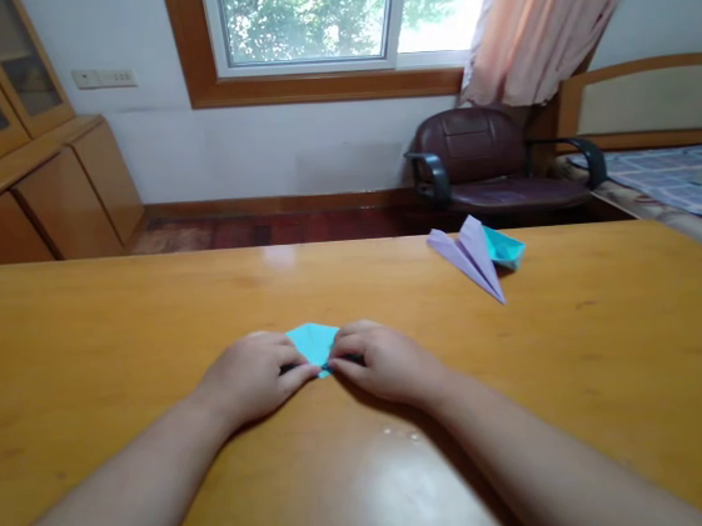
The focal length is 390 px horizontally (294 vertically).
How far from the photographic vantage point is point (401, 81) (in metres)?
1.601

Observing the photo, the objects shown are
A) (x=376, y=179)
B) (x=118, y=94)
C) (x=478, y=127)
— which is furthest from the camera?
(x=376, y=179)

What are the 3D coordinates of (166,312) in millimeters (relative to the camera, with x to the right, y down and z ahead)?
(-256, 91, 528)

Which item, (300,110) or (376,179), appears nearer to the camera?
(300,110)

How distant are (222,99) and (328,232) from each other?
0.950m

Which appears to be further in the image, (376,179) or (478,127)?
(376,179)

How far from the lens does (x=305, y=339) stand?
1.623ft

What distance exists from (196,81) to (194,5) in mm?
342

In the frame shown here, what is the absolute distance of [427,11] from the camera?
6626 mm

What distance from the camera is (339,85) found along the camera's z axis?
4.987ft

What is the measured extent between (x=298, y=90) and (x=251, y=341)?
153.2 centimetres

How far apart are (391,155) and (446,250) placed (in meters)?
1.302

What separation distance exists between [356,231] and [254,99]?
93.4 centimetres

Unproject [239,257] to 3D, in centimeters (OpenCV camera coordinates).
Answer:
(-18.6, -1.3, 63.7)

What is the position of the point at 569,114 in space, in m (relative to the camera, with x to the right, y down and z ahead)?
(0.920, -0.847, 1.724)

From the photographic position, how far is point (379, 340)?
0.411 metres

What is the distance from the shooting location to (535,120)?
5.750 ft

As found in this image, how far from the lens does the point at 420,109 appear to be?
5.536 ft

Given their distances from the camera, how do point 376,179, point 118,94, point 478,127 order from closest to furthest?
1. point 118,94
2. point 478,127
3. point 376,179

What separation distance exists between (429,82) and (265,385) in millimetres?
1782

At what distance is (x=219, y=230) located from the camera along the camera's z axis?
1.886 metres

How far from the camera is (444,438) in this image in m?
0.388
